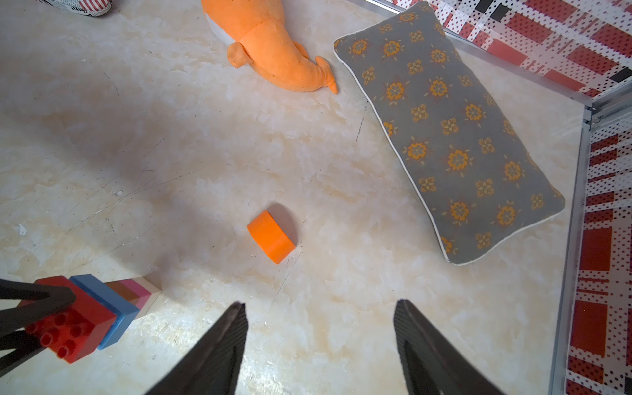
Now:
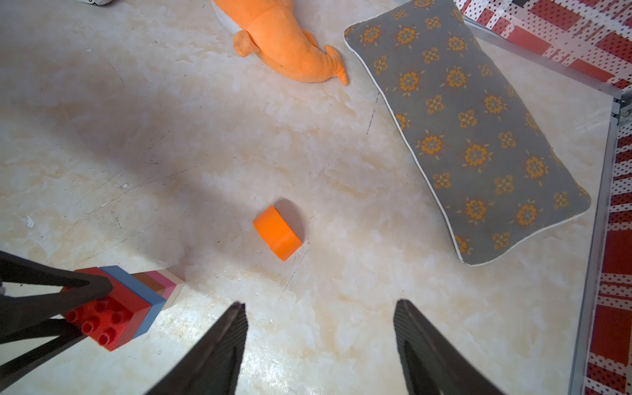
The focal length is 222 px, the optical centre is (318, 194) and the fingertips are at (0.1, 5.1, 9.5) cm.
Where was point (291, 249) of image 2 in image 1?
[285, 252]
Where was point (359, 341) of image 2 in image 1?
[351, 341]
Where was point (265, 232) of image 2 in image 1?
[259, 237]
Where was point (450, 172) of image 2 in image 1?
[435, 176]
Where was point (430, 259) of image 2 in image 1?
[418, 260]
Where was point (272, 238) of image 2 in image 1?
[266, 242]
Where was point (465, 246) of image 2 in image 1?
[451, 246]
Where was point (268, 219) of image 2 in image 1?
[261, 223]
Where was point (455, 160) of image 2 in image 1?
[439, 164]
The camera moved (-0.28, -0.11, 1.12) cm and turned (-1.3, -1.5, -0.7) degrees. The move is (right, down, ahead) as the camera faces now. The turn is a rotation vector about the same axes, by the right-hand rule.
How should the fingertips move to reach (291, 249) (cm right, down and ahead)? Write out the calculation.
Match in image 1: (285, 252)
Lens distortion: small
Without the rotation = (285, 252) rotated by (1.3, 1.5, 0.7) degrees = (290, 246)
Parallax in y = 246 - 249 = -3 px, too small to triangulate
Depth ≈ 27.4 cm
Right of the camera ≈ -3.3 cm
Down from the camera ≈ 6.3 cm
From the fingertips = (right, down, depth) - fingertips = (-3.3, 6.3, 27.4) - (0.1, 5.1, 9.5) = (-3.4, 1.2, 17.9) cm
If I closed now, would that point be between the fingertips? no
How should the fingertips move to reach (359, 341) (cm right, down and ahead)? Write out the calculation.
Match in image 1: (351, 341)
Lens distortion: small
Without the rotation = (351, 341) rotated by (1.3, 1.5, 0.7) degrees = (355, 335)
Parallax in y = 335 - 341 = -6 px, too small to triangulate
Depth ≈ 27.1 cm
Right of the camera ≈ 5.1 cm
Down from the camera ≈ 16.8 cm
From the fingertips = (right, down, depth) - fingertips = (5.1, 16.8, 27.1) - (0.1, 5.1, 9.5) = (5.0, 11.7, 17.6) cm
If I closed now, would that point be between the fingertips? no
